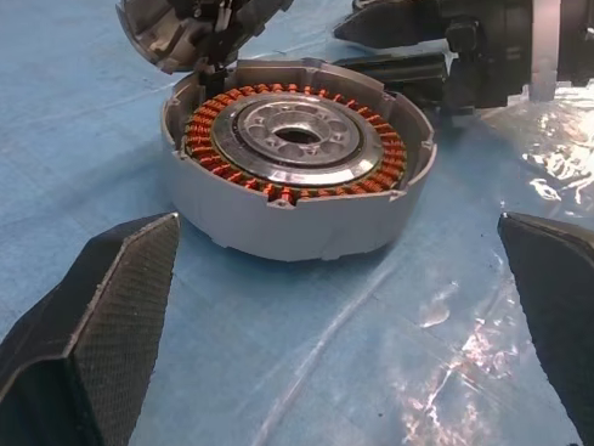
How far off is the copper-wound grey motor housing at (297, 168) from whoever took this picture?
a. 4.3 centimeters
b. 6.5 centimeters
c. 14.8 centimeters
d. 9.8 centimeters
c
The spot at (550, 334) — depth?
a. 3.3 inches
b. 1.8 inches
a
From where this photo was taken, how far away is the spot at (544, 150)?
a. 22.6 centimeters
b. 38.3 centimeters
a
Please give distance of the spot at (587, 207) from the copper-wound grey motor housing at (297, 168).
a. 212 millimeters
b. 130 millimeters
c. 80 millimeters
b
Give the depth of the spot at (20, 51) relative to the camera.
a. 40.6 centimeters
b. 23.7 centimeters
b
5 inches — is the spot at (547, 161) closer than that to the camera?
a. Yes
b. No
b
